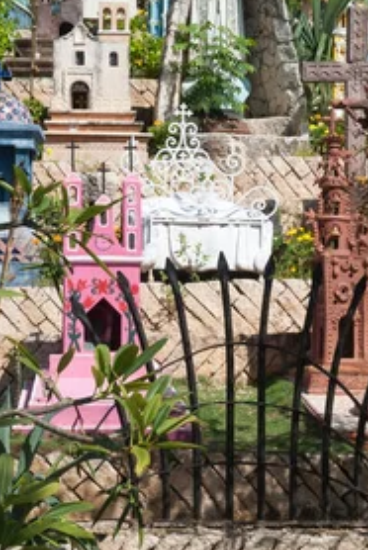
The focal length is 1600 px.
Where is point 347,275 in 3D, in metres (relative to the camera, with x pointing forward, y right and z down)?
(11.92, 1.21, 0.01)

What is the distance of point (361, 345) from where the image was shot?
11.7 metres

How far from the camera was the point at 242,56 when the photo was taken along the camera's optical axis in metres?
19.8

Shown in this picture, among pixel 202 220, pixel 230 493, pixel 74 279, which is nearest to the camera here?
pixel 230 493

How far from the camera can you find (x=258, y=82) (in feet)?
66.2

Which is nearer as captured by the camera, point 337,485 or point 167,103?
point 337,485

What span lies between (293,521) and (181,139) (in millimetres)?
8438

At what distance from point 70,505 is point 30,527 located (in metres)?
0.25

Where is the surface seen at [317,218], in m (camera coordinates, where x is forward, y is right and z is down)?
(11.99, 1.00, -0.42)

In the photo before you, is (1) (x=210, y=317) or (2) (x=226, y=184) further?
(2) (x=226, y=184)

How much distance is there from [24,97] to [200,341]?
827cm

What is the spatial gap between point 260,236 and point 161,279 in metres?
0.95

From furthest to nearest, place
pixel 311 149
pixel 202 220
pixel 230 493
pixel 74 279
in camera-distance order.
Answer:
pixel 311 149
pixel 202 220
pixel 74 279
pixel 230 493

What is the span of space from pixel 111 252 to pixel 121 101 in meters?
6.70

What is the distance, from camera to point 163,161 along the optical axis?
15.9 metres

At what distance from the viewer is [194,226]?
13967 mm

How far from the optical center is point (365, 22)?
1443 cm

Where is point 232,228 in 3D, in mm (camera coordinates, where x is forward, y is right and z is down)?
(14011, 423, -405)

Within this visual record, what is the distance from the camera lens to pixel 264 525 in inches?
348

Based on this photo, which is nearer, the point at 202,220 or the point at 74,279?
the point at 74,279

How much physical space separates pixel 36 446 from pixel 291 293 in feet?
18.4

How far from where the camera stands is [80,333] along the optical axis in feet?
38.0

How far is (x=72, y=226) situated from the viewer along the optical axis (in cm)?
661
